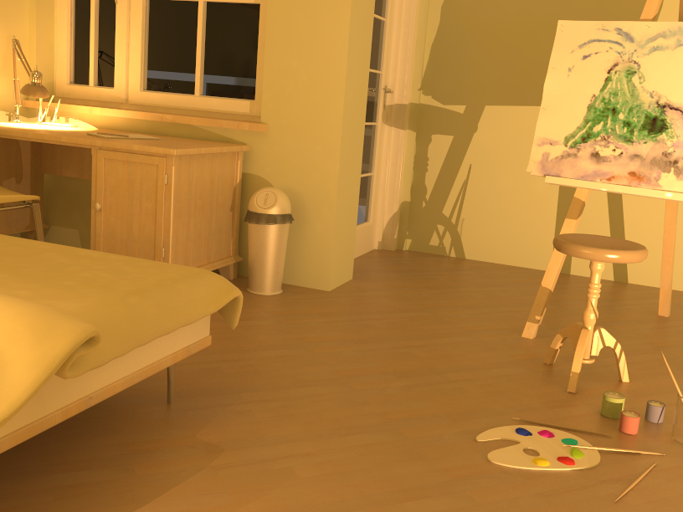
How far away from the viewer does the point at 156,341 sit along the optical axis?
2170 millimetres

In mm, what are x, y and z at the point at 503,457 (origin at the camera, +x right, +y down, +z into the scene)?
(477, 592, 2182)

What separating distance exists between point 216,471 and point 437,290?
7.59 ft

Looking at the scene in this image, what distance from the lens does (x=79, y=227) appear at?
4.47 meters

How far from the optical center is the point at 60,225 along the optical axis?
4.51 m

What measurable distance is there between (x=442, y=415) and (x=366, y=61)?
7.09 ft

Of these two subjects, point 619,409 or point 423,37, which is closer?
point 619,409

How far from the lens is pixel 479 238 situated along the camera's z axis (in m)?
5.00

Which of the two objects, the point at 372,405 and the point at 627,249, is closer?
the point at 372,405

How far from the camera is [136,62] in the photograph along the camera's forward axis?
4.28m

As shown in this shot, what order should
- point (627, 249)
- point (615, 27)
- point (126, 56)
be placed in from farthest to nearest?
point (126, 56) > point (615, 27) > point (627, 249)

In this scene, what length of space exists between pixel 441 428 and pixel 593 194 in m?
2.82

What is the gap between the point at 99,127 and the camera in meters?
4.30

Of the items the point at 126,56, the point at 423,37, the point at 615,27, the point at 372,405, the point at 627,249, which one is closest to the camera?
the point at 372,405

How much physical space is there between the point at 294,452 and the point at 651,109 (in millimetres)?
2078

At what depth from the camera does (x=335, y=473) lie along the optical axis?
2035 mm

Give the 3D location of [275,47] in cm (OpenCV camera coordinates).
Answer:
(-34, -108, 381)

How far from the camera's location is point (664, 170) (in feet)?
9.88

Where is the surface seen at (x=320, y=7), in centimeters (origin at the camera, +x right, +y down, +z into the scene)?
(-10, -125, 369)

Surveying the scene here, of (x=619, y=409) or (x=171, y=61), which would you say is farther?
(x=171, y=61)

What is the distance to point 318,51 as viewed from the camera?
3.73m

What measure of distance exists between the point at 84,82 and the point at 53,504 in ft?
10.6

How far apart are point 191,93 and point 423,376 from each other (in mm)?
2292
